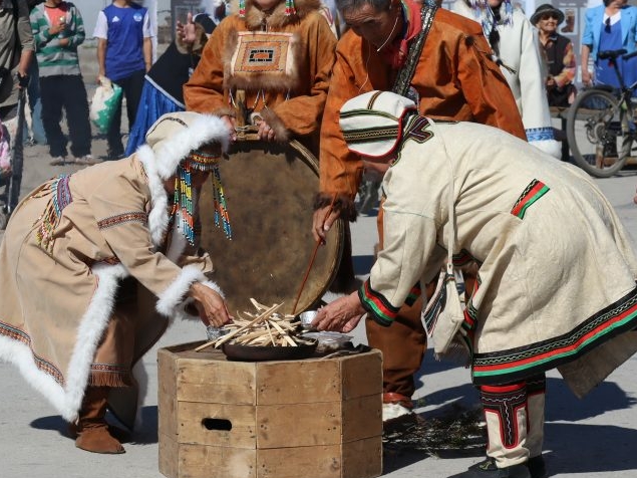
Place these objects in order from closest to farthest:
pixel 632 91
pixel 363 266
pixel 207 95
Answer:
1. pixel 207 95
2. pixel 363 266
3. pixel 632 91

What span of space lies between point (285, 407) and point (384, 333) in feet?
4.06

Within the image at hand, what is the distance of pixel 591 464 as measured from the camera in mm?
6412

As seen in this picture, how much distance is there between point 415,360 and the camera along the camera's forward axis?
718 cm

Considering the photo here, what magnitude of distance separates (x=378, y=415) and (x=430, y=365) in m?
2.23

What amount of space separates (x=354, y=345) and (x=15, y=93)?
792cm

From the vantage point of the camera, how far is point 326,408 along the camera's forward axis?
602 centimetres

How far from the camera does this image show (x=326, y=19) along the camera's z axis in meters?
8.11

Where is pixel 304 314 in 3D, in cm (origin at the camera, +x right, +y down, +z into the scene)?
(-5, 28, 651)

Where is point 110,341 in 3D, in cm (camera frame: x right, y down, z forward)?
(-77, 38, 667)

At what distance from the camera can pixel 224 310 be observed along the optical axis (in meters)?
6.41

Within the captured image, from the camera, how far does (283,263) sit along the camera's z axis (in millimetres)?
7843

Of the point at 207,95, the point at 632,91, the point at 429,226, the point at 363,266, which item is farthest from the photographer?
the point at 632,91

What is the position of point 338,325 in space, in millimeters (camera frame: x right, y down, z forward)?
(69, 298, 6139)

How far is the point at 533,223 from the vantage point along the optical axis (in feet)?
18.9

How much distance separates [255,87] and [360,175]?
1240 mm

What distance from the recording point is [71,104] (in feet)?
54.7

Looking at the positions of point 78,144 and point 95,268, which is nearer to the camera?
point 95,268

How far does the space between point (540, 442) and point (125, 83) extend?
37.0 feet

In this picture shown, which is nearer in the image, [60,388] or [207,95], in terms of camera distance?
[60,388]

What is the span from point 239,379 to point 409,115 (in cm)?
104

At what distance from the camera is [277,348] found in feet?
19.9

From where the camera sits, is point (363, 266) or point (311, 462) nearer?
point (311, 462)
